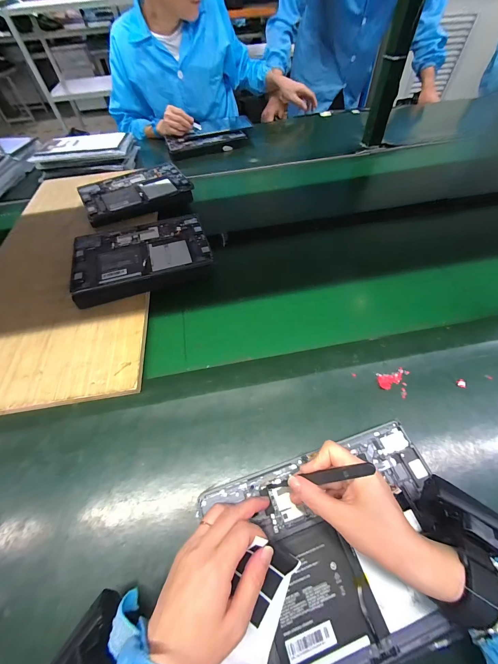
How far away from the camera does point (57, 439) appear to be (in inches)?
13.64

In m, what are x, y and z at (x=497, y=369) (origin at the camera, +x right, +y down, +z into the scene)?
(0.359, 0.053, 0.371)

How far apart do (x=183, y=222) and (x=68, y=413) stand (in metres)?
0.411

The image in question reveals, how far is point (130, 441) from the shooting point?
0.333 metres

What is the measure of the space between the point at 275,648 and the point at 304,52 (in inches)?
75.19

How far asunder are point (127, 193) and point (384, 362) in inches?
26.43

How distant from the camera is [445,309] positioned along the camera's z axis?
49.5 cm

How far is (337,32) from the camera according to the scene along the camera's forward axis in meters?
1.119

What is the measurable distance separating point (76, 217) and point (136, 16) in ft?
2.315

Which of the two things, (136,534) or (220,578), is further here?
(136,534)

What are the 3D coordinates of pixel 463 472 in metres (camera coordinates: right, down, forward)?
(0.259, 0.169, 0.310)

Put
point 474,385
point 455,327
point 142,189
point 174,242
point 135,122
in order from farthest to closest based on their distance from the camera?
point 135,122 > point 142,189 > point 174,242 > point 455,327 > point 474,385

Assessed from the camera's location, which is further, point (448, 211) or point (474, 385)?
point (448, 211)

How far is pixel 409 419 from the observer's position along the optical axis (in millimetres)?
344

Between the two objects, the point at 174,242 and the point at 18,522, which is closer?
the point at 18,522

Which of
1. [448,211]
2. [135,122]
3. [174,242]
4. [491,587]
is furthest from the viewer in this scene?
[135,122]

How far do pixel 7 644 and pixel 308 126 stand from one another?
4.868 feet

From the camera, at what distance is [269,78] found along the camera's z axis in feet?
3.124

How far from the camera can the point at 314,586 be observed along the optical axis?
0.799 feet

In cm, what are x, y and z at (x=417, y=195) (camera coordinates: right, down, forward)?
(50.4, -40.9, 76.8)

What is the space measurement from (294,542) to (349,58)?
70.86 inches

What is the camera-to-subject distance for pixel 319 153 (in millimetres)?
1122

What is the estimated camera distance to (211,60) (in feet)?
2.840
